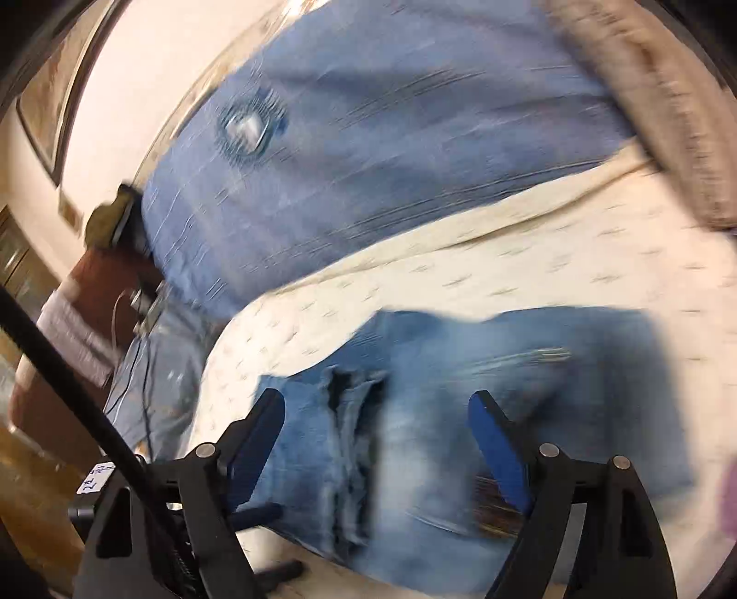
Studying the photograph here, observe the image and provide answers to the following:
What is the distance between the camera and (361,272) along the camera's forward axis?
38.8cm

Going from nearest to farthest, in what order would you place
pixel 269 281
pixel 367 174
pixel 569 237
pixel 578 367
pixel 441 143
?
pixel 578 367
pixel 569 237
pixel 441 143
pixel 367 174
pixel 269 281

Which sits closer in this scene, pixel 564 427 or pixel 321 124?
pixel 564 427

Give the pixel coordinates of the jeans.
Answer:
(415,415)

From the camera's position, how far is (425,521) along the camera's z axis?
0.468ft

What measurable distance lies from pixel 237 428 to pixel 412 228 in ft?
1.09

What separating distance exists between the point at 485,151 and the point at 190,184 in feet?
1.75

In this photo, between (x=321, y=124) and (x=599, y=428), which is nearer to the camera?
(x=599, y=428)

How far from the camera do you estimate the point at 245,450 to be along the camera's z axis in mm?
75

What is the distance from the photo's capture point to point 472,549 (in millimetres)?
115

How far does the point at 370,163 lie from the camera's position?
1.088 feet

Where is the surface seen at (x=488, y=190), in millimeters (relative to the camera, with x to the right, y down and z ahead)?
(138, -148, 296)

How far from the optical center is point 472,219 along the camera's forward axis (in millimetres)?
312

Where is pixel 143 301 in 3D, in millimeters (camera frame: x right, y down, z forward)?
(-646, -38, 606)

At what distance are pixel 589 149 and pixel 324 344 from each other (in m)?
0.41

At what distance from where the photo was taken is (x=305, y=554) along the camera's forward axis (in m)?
0.20

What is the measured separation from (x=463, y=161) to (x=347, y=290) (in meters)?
0.23

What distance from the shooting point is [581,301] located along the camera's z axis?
201 mm
